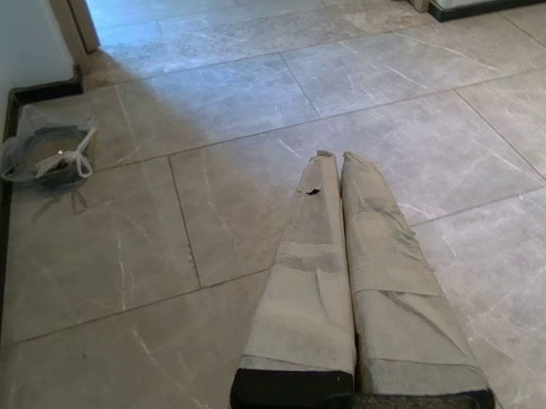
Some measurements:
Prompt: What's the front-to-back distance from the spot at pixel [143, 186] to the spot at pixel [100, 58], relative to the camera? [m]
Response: about 0.40 meters

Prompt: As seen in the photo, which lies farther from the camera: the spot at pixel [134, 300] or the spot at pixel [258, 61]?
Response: the spot at pixel [258, 61]

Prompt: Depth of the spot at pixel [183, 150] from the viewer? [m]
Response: about 1.21 meters

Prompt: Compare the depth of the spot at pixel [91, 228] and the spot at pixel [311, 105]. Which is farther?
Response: the spot at pixel [311, 105]

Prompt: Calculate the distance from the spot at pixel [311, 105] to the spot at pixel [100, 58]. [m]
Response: about 0.72 meters

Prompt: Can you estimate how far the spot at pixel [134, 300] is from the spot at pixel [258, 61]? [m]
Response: about 0.88 meters

